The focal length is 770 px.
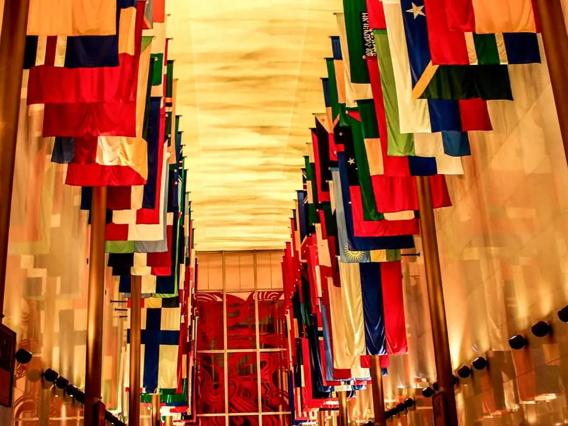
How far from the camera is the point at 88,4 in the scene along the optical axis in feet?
32.0

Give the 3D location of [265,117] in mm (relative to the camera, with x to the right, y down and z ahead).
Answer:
(-671, -3477, 28214)

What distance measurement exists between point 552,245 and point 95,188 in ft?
27.1

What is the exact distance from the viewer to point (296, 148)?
30.9 metres

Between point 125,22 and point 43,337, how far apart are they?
6911mm

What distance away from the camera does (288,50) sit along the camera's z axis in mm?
23851

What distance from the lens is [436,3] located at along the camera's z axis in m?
10.7

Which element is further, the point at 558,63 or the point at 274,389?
the point at 274,389

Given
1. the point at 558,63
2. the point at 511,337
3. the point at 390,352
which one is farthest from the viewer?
the point at 390,352

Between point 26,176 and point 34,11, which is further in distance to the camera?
point 26,176

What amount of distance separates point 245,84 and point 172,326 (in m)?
8.36

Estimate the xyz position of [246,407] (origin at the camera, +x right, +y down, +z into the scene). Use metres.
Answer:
(-2.15, 11.21, 44.48)

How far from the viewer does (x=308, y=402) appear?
32.8m

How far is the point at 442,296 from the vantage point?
1573 centimetres

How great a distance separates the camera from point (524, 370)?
14.4 meters

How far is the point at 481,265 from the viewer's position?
661 inches

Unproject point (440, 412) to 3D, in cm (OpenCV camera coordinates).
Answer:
(299, 382, 1489)

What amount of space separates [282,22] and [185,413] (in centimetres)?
2482

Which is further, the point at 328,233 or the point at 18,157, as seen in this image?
the point at 328,233

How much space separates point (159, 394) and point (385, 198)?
17271 millimetres

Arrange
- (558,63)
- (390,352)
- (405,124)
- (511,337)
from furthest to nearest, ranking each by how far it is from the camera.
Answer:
(390,352), (511,337), (405,124), (558,63)

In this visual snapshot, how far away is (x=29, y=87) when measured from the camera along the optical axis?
11.1 m

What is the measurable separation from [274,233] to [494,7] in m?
32.9
